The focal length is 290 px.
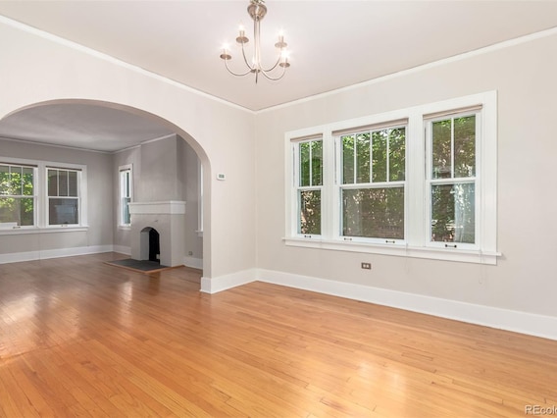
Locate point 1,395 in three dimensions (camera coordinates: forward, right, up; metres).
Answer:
(1.91, -1.82, -1.23)

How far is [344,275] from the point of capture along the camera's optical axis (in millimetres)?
4103

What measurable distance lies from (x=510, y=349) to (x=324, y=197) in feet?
8.58

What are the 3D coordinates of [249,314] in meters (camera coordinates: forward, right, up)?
(3.47, -0.34, -1.24)

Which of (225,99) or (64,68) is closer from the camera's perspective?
(64,68)

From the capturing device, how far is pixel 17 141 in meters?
6.94

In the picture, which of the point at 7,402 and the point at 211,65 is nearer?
the point at 7,402

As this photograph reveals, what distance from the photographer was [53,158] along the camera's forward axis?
753 cm

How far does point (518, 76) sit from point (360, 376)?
10.5 ft

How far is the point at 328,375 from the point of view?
7.20 ft

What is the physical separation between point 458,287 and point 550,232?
0.99 metres

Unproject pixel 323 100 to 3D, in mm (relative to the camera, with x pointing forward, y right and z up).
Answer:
(4314, 650, 1584)

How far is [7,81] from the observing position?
8.26 feet

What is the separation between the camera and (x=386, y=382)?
211 centimetres

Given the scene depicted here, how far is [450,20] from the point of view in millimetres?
2642

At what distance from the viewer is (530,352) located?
2.54m

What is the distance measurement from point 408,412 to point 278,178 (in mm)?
3580

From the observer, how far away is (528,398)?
6.35ft

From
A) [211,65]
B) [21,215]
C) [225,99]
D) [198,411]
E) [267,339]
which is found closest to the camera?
[198,411]

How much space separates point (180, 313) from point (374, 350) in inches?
86.5

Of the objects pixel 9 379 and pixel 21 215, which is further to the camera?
pixel 21 215

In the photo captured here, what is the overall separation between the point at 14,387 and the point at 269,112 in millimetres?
4407

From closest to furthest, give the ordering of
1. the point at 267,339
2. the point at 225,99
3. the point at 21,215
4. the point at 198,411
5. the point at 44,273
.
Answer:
the point at 198,411 → the point at 267,339 → the point at 225,99 → the point at 44,273 → the point at 21,215
